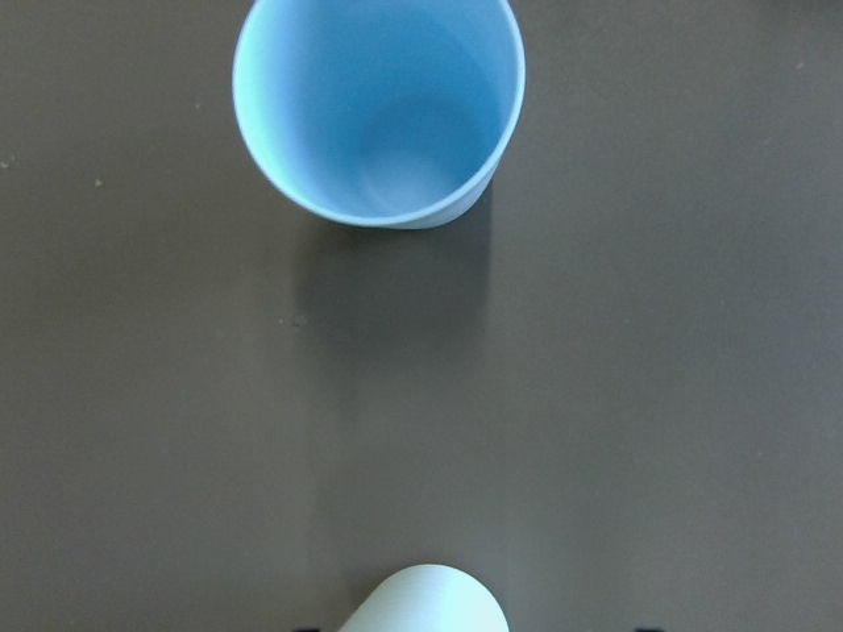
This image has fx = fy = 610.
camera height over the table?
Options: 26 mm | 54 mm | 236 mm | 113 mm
236 mm

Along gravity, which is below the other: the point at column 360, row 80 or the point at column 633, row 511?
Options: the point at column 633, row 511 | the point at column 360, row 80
the point at column 633, row 511

